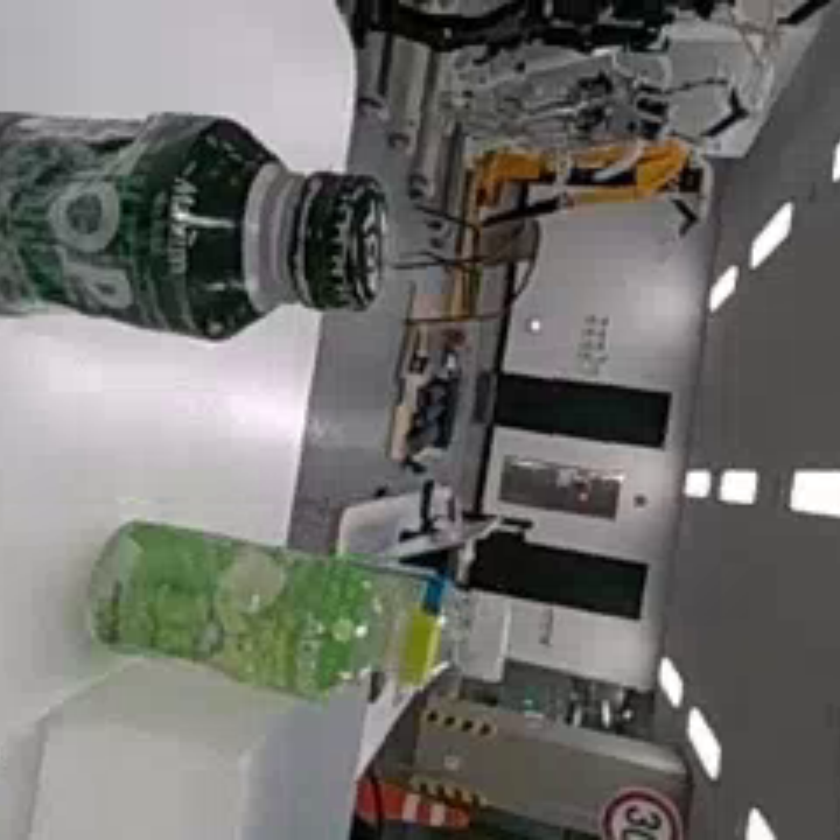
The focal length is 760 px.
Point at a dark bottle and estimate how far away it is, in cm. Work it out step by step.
Pixel: (138, 222)
Edges: (155, 117), (155, 327)
Apparent span = 327 - 117 = 210 px
Actual span: about 5.7 cm
Depth = focal length * actual span / apparent span = 760 * 5.7 / 210 = 20.6 cm
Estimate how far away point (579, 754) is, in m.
7.768
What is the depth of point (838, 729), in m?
4.182
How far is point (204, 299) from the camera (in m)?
0.204
